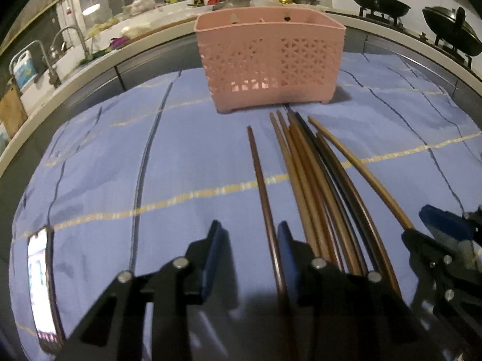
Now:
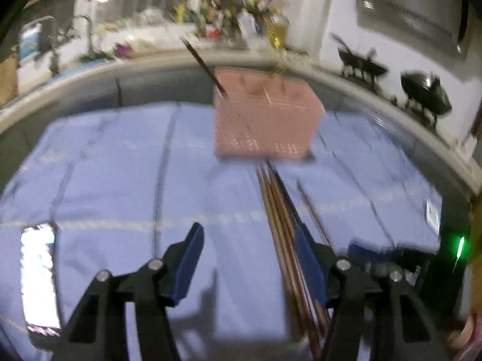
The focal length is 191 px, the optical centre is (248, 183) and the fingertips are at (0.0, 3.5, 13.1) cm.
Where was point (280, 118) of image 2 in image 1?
[290, 47]
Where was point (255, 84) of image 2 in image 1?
[251, 17]
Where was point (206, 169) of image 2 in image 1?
[206, 126]
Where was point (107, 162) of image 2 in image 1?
[96, 148]
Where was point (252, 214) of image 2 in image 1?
[266, 176]
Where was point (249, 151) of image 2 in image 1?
[258, 95]
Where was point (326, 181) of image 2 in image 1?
[369, 121]
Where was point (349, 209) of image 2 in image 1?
[405, 157]
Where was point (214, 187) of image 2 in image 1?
[216, 147]
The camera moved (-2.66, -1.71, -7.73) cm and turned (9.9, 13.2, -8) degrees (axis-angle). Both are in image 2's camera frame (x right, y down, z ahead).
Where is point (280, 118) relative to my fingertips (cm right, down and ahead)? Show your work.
Match in image 1: (290, 47)
Lens distortion: too large to triangulate
Depth ≈ 25.6 cm
Right of the camera ≈ 4.5 cm
Down from the camera ≈ -9.2 cm
Offset = (right, down, depth) − fingertips = (4.5, -9.2, 25.6) − (0.0, 3.5, 13.1) = (4.5, -12.7, 12.5) cm
Would the fingertips close on that exact spot? no
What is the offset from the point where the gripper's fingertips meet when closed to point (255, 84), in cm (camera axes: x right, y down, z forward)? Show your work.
Match in image 1: (251, 17)
Lens distortion: too large to triangulate
Depth ≈ 30.0 cm
Right of the camera ≈ 1.1 cm
Down from the camera ≈ -17.2 cm
Offset = (right, down, depth) − fingertips = (1.1, -17.2, 30.0) − (0.0, 3.5, 13.1) = (1.1, -20.7, 16.9) cm
Would the fingertips close on that exact spot? no
